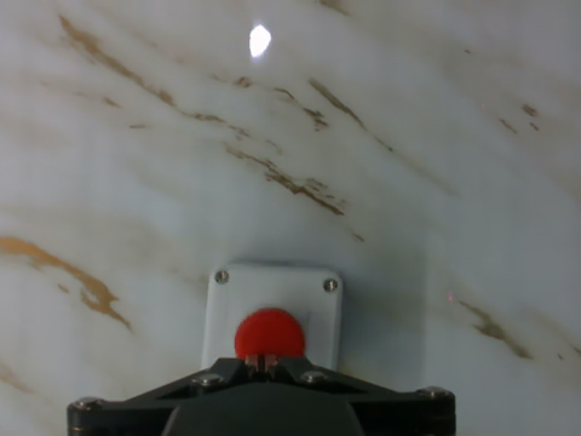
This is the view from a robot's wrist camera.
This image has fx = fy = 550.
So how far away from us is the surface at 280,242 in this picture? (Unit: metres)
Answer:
0.349 metres.
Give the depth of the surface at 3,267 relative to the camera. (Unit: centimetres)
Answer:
35.1 centimetres.
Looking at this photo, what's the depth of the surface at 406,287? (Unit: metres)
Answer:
0.347 metres.
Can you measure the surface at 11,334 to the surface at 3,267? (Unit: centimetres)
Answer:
4.4 centimetres.
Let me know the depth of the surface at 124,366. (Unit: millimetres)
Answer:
347 millimetres.
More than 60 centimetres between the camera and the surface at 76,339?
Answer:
Nope.
